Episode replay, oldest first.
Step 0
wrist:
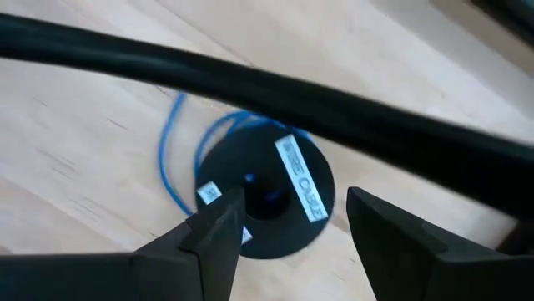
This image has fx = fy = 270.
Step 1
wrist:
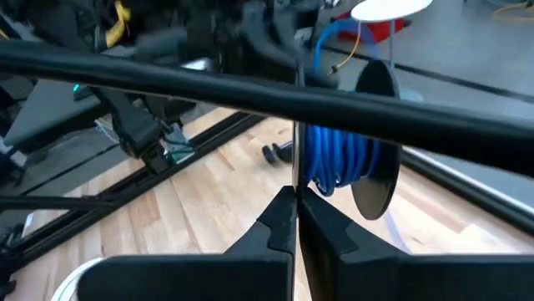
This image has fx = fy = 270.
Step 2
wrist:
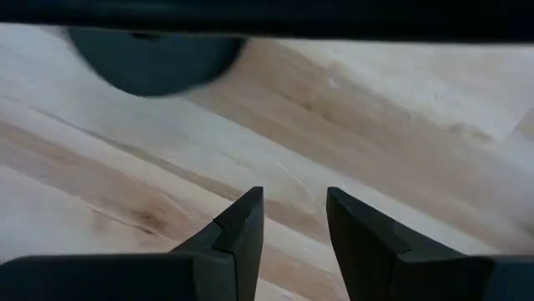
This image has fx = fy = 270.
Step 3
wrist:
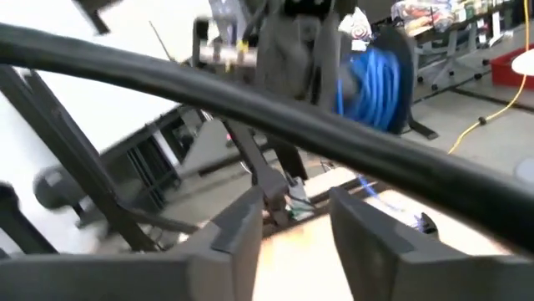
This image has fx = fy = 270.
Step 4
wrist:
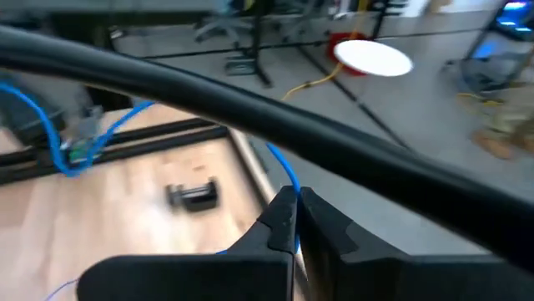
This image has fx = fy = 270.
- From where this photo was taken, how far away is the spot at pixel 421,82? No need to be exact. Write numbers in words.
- one hundred seven inches
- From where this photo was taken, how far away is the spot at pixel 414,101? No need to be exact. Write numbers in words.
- ninety-six inches
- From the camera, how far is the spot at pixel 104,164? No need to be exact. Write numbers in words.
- twenty-three inches
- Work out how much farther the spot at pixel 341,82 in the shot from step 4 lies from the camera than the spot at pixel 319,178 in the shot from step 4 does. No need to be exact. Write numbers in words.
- thirty-four inches
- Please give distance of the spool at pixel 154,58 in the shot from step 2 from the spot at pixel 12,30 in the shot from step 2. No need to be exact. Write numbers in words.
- four inches
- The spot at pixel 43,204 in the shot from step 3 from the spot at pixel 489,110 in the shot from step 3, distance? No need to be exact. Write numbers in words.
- one hundred thirty-three inches
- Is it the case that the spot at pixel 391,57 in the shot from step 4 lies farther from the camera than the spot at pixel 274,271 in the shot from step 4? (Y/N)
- Y
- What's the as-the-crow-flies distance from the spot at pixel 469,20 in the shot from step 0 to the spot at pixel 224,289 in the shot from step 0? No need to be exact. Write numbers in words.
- seven inches
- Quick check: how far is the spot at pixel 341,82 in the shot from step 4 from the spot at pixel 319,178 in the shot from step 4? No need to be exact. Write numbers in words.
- forty-eight inches
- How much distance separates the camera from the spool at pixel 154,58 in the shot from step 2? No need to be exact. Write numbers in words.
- four inches
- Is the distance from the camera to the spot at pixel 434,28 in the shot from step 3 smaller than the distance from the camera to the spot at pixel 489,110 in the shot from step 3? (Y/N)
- Y
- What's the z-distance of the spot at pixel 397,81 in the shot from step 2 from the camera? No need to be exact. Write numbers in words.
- five inches
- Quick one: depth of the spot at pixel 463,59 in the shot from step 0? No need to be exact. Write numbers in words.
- six inches
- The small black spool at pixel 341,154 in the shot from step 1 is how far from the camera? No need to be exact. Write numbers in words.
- five inches
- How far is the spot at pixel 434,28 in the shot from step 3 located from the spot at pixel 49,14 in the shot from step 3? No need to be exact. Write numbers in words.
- one hundred thirty-two inches
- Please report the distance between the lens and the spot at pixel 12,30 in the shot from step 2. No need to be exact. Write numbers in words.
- five inches
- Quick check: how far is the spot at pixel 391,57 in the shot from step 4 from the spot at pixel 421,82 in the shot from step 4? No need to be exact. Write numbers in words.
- sixty inches
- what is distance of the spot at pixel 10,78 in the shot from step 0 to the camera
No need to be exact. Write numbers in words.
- six inches
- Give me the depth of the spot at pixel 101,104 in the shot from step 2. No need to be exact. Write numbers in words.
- six inches
